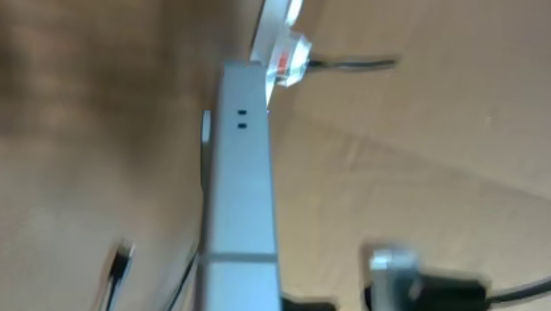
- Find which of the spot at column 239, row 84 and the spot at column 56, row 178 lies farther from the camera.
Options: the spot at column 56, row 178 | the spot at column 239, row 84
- the spot at column 56, row 178
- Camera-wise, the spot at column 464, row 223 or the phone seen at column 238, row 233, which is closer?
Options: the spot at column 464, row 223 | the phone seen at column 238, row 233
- the phone seen at column 238, row 233
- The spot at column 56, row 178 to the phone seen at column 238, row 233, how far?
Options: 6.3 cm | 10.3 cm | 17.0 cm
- 17.0 cm
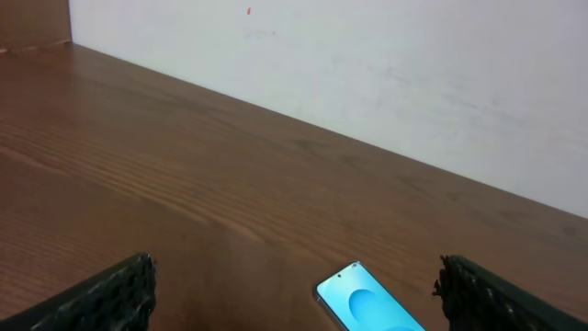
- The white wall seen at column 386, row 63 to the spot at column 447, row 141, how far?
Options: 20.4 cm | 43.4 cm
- 20.4 cm
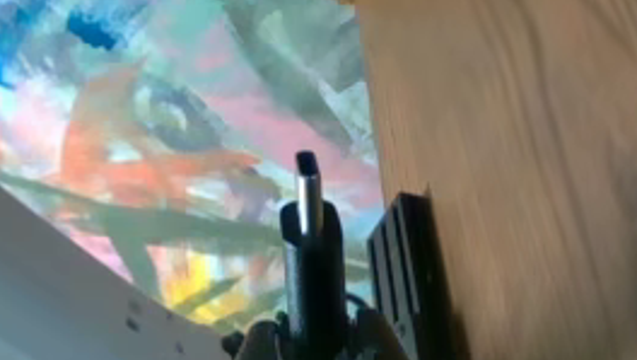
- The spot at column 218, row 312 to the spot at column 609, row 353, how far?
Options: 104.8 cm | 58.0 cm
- 104.8 cm
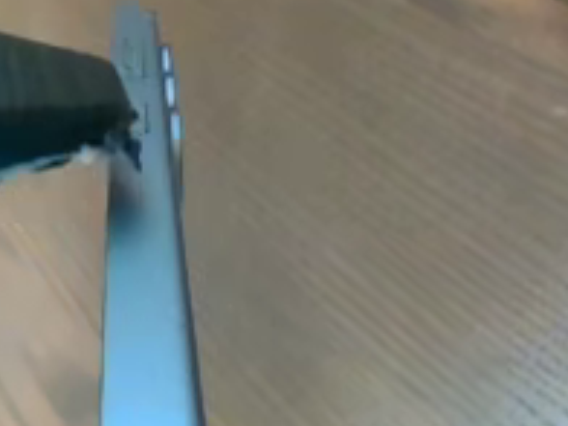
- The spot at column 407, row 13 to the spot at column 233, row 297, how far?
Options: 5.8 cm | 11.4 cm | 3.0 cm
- 11.4 cm
